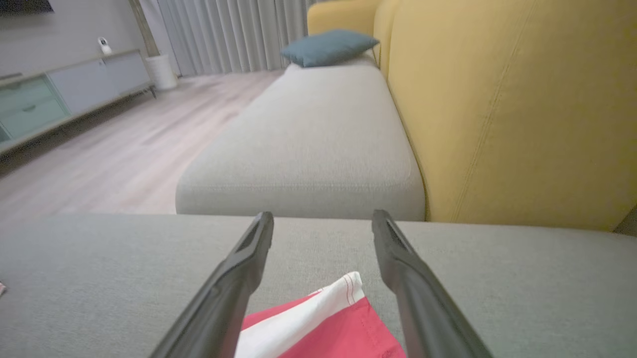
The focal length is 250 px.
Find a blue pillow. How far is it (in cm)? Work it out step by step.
Pixel: (326, 48)
Edge pixels: (288, 58), (371, 37)
Size in the image = √((371 - 288)² + (58 - 37)²) = 86 px
True size ≈ 49.2 cm
Depth = focal length · true size / size in the image = 250 · 49.2 / 86 = 143.0 cm
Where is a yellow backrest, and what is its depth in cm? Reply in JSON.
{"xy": [511, 81], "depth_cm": 29.2}
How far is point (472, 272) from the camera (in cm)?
26.1
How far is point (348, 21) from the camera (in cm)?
220.6
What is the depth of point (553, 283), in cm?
24.3
